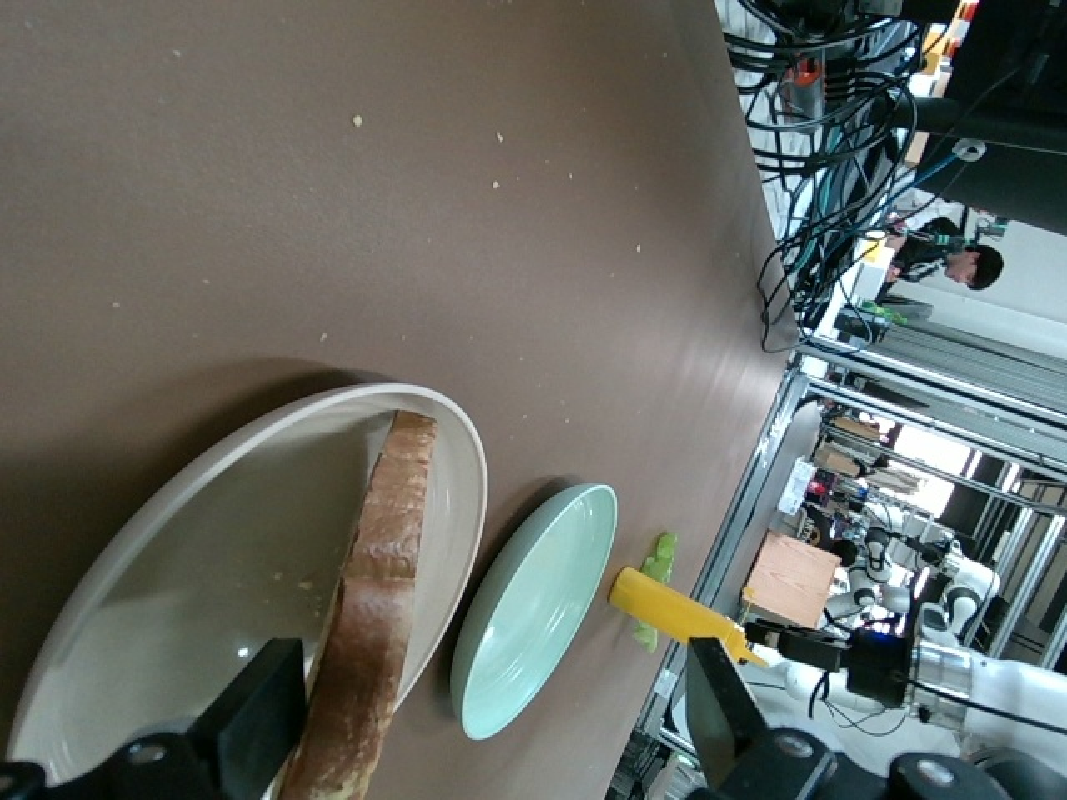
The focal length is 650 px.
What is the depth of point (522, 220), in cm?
30.6
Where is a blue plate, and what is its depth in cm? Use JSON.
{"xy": [539, 587], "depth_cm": 50.1}
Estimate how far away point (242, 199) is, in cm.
18.1
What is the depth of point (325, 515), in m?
0.257
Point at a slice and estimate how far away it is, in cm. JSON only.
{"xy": [360, 665], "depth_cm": 15.9}
